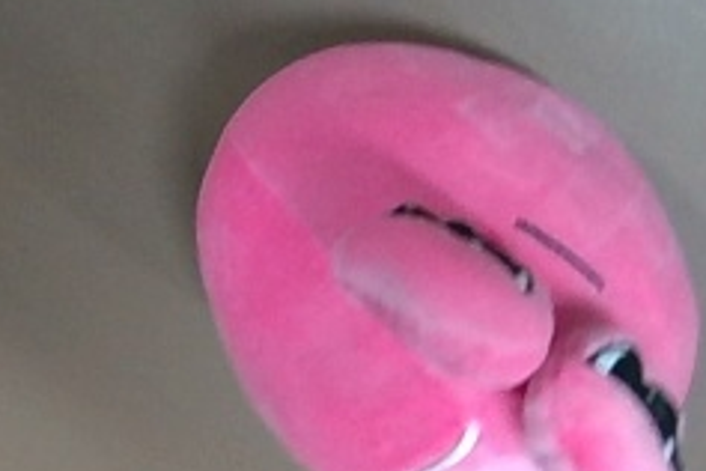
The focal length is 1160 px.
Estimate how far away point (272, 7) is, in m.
0.458
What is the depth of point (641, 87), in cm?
43.7
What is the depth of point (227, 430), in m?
0.527
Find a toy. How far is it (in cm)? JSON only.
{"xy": [448, 287], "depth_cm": 28.6}
